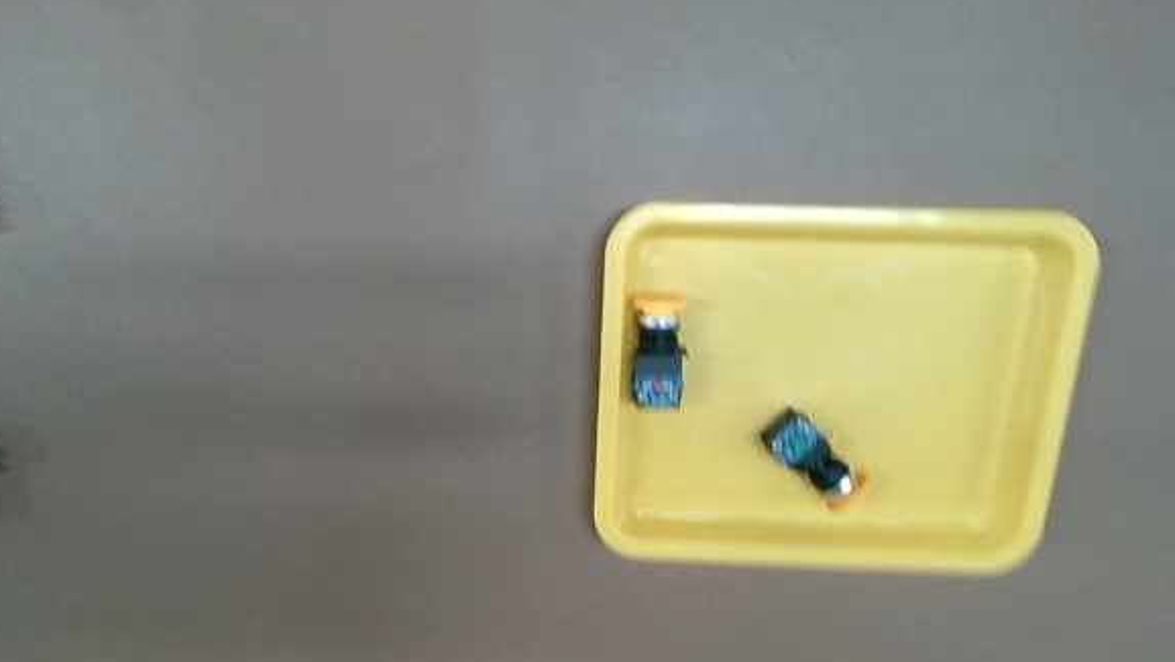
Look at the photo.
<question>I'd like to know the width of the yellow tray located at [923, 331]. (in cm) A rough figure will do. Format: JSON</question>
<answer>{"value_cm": 34}</answer>
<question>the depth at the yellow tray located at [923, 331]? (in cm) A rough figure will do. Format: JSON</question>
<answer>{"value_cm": 57}</answer>
